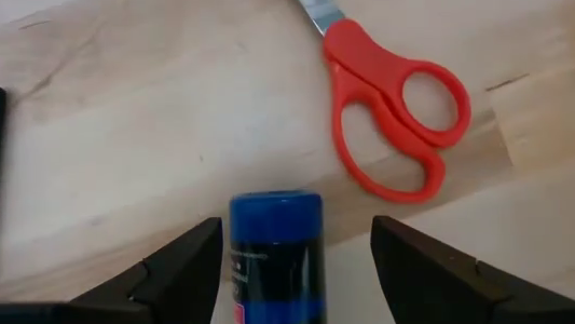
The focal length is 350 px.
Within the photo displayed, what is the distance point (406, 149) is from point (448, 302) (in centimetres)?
8.0

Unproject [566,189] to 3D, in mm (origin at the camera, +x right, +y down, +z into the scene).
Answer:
(118, 12, 151)

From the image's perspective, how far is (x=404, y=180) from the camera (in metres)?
0.146

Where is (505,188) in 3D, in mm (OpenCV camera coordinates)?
(91, 11, 149)

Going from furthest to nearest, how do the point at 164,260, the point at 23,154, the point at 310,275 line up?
the point at 23,154
the point at 310,275
the point at 164,260

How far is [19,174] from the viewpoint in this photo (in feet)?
0.440

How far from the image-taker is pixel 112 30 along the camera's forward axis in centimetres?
13.9

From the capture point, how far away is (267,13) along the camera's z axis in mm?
144

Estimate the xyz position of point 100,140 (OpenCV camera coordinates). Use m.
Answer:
(-0.075, -0.008, 0.137)

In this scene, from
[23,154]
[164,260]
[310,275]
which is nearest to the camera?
[164,260]

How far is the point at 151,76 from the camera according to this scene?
0.140 m

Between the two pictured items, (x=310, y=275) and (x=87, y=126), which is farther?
(x=87, y=126)

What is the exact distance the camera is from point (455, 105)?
0.148m

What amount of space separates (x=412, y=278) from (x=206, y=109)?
98 millimetres

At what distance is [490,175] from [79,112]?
0.561ft

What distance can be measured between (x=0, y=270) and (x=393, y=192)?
16.1 centimetres

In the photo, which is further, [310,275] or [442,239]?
[442,239]

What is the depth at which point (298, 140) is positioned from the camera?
0.143m

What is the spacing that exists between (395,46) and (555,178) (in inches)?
3.44

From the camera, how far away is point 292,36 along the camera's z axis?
144mm

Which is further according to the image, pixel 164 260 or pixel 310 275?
pixel 310 275

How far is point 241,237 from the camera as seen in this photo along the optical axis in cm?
11.2

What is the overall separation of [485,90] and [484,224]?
5.6cm
